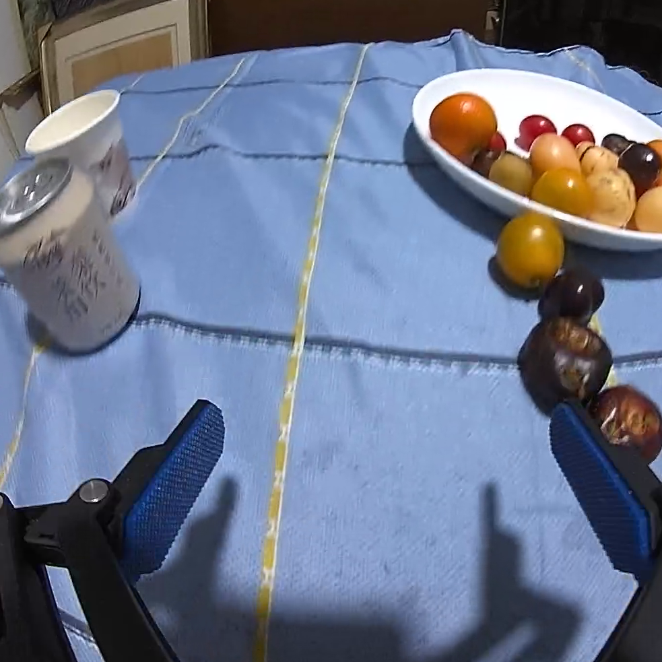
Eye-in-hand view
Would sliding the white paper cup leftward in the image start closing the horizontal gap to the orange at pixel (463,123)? no
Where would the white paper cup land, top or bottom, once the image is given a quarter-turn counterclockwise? bottom
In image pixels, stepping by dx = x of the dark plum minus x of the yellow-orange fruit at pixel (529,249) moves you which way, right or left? right
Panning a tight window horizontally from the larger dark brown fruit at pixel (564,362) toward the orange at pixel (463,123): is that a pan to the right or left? left
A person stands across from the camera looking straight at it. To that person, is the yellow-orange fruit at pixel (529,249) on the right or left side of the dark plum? right
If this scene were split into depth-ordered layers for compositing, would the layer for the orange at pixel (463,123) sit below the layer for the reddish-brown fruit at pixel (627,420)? yes
